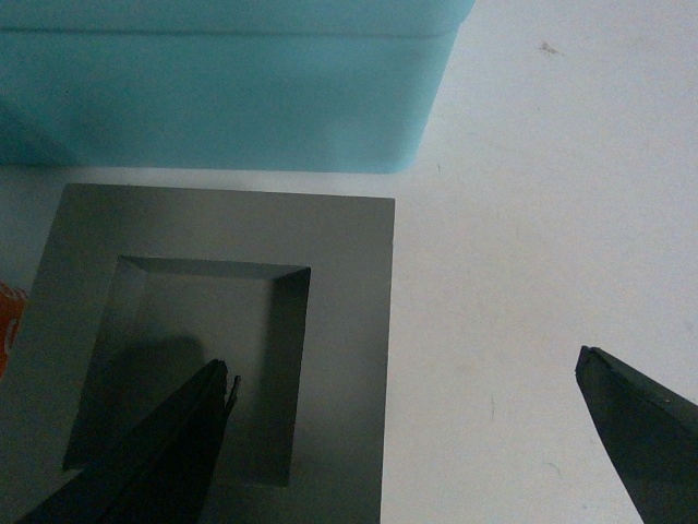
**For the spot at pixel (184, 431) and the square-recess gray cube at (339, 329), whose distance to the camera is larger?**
The square-recess gray cube at (339, 329)

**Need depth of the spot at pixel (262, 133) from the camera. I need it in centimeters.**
17.6 centimeters

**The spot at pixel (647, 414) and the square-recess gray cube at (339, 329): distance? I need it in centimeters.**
6.5 centimeters

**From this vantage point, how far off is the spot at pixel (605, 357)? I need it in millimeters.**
92 millimeters

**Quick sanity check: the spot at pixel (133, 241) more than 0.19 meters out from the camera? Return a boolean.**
False

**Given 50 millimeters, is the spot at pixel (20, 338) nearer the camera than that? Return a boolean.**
False

